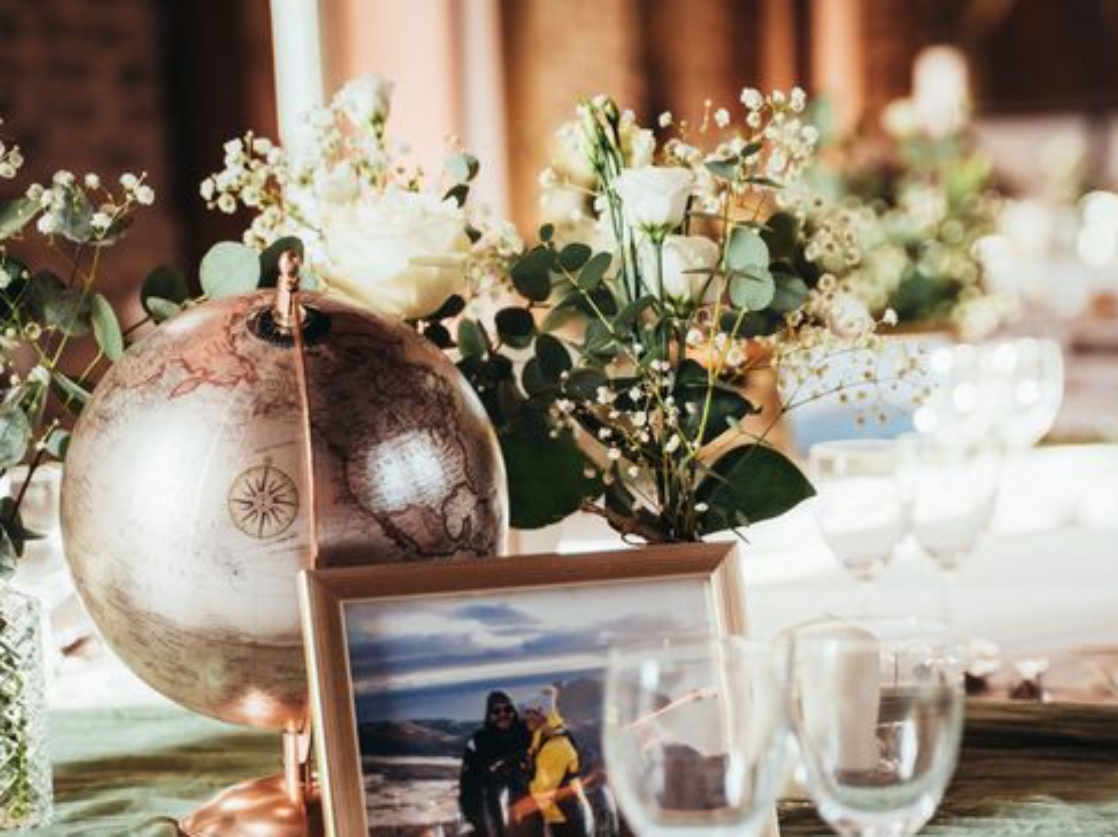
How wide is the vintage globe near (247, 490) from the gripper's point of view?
0.2 meters.
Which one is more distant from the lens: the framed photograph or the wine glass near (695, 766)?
The framed photograph.
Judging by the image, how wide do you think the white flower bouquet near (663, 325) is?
0.2 meters.
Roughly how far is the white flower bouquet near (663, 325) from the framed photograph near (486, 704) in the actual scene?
0.2 meters.
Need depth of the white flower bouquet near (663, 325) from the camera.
1.4 meters.
